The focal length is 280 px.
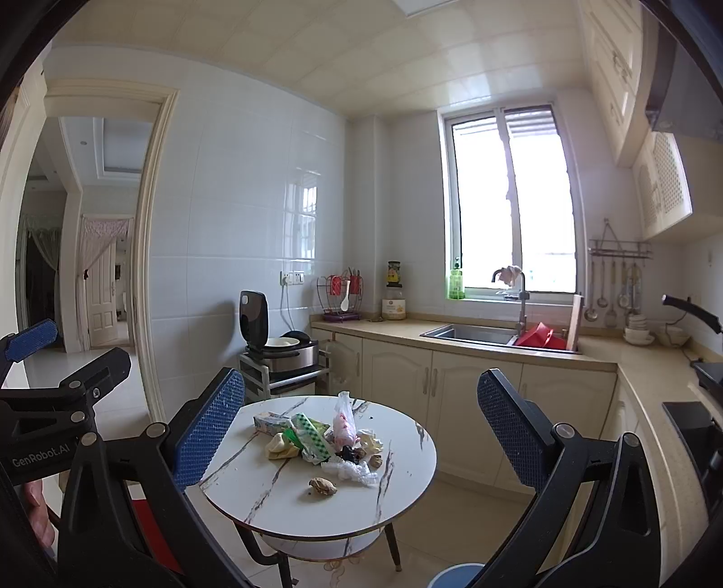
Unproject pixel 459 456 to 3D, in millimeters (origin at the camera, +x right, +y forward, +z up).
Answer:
(489, 1117, -797)

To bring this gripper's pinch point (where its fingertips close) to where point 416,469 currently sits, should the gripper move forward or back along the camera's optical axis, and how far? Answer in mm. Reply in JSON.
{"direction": "forward", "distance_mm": 342}

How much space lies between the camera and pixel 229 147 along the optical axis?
4.125ft

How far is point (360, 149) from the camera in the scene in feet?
6.290

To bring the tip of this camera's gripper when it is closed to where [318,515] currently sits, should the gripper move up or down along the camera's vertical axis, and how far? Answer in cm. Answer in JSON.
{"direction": "down", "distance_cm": 32.8}

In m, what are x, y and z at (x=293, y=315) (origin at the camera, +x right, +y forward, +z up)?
(-0.398, 1.658, -0.143)

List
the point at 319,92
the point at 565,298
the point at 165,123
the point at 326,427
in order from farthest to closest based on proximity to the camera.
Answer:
the point at 319,92, the point at 565,298, the point at 165,123, the point at 326,427

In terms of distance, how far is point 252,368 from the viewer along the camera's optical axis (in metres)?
1.273

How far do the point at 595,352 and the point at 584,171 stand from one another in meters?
1.016

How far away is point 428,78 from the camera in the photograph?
1.339 m

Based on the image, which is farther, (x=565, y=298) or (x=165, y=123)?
(x=565, y=298)

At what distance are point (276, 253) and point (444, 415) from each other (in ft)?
4.086

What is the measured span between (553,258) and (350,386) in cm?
145.0

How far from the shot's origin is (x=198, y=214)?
1.173 metres

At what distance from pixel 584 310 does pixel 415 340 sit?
1004 millimetres

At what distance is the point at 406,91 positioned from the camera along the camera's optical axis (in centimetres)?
151.6

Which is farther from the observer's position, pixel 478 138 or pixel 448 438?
pixel 478 138

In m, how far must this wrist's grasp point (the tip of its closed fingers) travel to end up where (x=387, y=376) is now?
1.323

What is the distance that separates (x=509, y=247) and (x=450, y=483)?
4.708ft

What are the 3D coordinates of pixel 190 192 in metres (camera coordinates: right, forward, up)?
(-0.824, 1.129, 0.487)

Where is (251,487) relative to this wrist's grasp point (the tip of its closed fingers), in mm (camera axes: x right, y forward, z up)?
(-198, 263, -324)

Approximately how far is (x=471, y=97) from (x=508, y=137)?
379 millimetres

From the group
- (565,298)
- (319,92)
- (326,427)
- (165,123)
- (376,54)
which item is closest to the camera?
(326,427)

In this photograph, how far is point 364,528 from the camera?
0.317 meters

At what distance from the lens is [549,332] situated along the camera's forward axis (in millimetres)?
1118

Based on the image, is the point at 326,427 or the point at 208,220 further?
the point at 208,220

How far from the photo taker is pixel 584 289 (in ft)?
3.987
